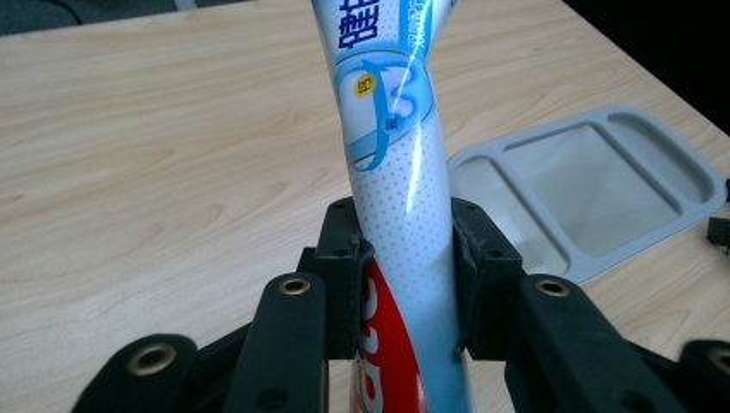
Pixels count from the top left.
Ranking the surface at <59, 253> and the toothpaste tube at <396, 147> by distance from the camera, which comes out farther?
Answer: Of the two, the surface at <59, 253> and the toothpaste tube at <396, 147>, the farther is the surface at <59, 253>.
how far is it the toothpaste tube at <396, 147> to the surface at <422, 269>
Answer: The real-world distance between the toothpaste tube at <396, 147> and the surface at <422, 269> is approximately 2.8 cm.
I'd like the distance from the camera to the surface at <448, 243>.
Answer: The z-distance from the camera to the surface at <448, 243> is 8.7 cm.
